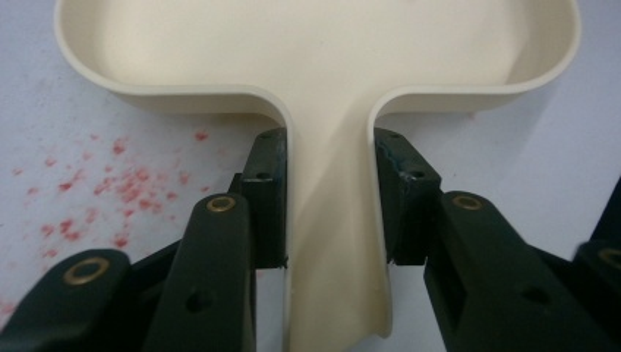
From where the camera is, is the point at (552, 288) the more distant one compared to the point at (125, 213)?
a. Yes
b. No
-> b
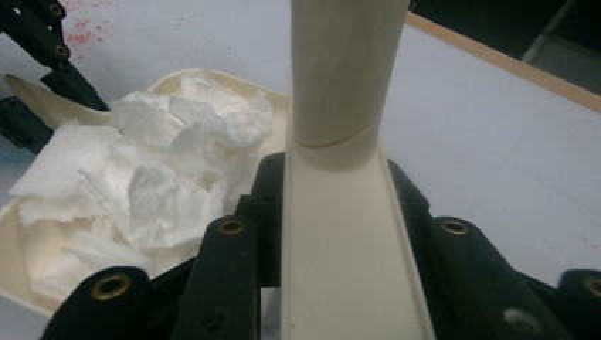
From where the camera is, is the point at (586, 34) the more distant one compared to the point at (414, 312)?
a. Yes
b. No
-> a
